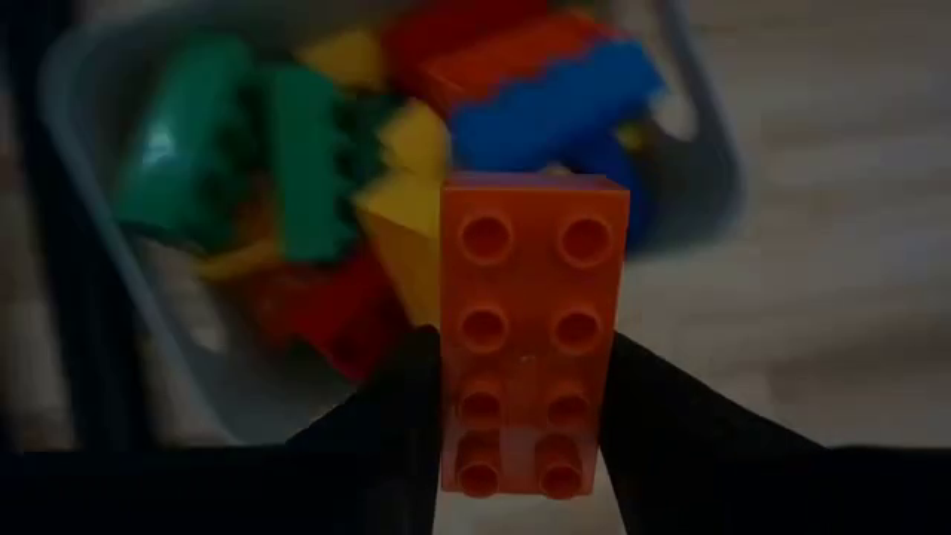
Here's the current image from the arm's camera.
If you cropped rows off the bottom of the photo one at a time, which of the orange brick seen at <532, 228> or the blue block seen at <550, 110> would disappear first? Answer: the orange brick
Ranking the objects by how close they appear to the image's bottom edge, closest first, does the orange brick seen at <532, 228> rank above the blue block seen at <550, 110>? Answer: yes
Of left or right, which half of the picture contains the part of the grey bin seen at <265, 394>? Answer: left
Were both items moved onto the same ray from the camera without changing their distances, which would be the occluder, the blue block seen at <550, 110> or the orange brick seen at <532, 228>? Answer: the orange brick
